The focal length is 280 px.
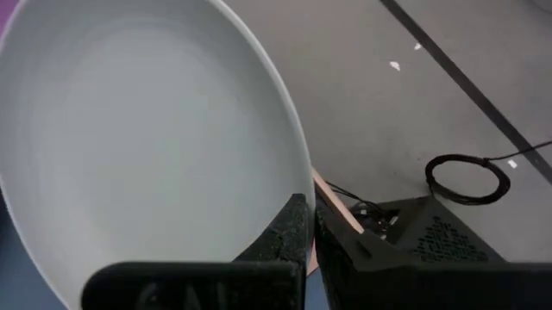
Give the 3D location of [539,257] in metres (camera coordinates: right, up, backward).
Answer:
(1.127, -0.437, -1.190)

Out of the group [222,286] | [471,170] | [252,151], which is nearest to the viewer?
[222,286]

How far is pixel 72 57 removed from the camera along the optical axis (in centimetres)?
14.6

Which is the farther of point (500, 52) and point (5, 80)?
point (500, 52)

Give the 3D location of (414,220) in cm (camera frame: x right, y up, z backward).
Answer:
(30.6, -14.2, -61.8)

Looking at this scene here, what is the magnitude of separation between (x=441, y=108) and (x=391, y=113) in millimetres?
256

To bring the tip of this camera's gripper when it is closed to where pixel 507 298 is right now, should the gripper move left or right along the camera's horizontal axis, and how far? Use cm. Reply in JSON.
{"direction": "right", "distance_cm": 2.0}

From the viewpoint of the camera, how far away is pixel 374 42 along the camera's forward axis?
4.539 feet

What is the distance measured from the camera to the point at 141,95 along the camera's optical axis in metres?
0.15

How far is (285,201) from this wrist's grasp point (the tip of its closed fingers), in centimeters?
1.6

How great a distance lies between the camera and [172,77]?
14.4 cm

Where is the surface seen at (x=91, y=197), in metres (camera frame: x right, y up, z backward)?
(-0.119, -0.027, -0.178)

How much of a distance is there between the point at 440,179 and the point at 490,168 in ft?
0.80

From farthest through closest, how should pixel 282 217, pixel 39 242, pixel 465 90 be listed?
pixel 465 90
pixel 39 242
pixel 282 217

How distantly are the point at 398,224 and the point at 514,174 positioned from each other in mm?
1020

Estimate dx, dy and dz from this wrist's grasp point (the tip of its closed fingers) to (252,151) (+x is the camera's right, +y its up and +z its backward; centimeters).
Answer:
(-2.2, 2.1, -2.3)

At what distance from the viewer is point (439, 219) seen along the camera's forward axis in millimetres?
622

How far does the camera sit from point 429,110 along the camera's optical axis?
132.4cm

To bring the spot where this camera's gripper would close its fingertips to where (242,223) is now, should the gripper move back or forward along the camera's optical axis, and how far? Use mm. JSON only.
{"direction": "forward", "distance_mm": 33}

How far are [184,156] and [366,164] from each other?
117.1 cm

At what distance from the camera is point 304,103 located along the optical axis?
1.27m

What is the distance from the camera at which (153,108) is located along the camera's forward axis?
0.508ft

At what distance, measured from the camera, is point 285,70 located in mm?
1304

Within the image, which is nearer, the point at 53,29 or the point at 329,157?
the point at 53,29

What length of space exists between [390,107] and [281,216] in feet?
4.46

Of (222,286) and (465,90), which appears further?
(465,90)

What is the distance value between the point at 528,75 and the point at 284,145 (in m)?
1.88
